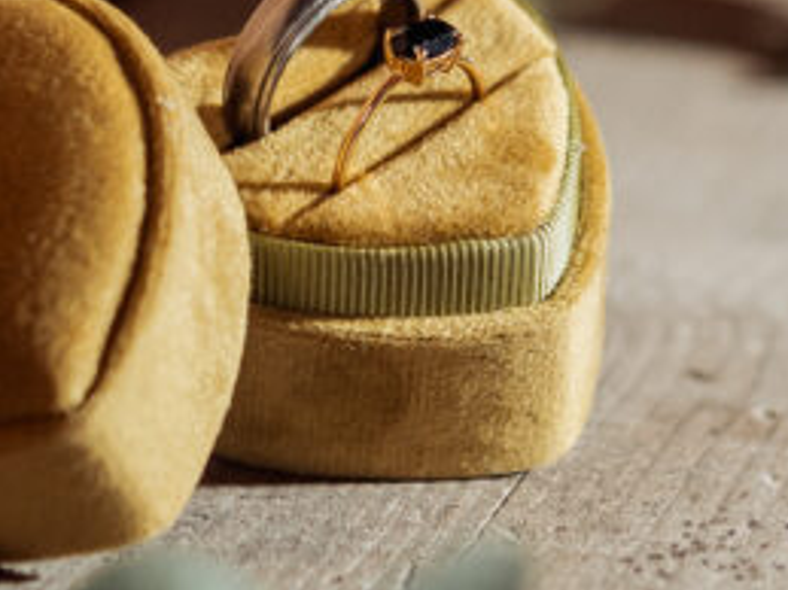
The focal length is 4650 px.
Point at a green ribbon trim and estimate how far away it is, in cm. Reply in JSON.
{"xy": [424, 266], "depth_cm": 45.9}
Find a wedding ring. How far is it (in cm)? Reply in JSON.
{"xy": [308, 16], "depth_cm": 46.7}
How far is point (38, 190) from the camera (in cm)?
43.0
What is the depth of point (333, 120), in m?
0.473
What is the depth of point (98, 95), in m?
0.436
